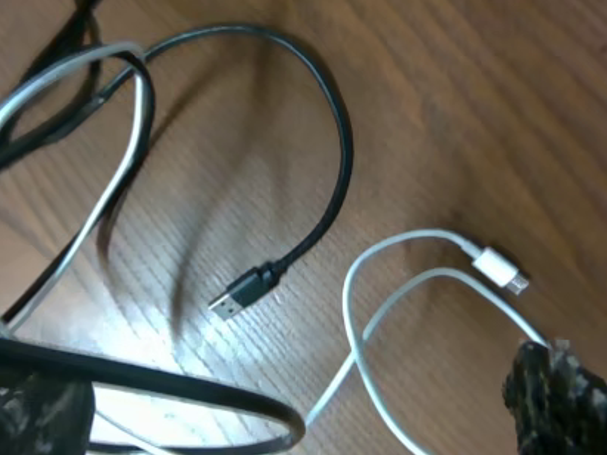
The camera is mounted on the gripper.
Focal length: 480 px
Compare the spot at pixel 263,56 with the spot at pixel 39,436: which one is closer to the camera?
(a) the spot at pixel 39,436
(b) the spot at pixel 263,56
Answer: a
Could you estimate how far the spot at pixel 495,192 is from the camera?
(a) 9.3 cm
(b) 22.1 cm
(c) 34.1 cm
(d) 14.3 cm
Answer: b
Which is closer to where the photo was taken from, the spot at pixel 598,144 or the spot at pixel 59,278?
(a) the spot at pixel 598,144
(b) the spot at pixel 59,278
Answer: a
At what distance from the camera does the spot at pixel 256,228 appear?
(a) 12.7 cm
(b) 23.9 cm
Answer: b
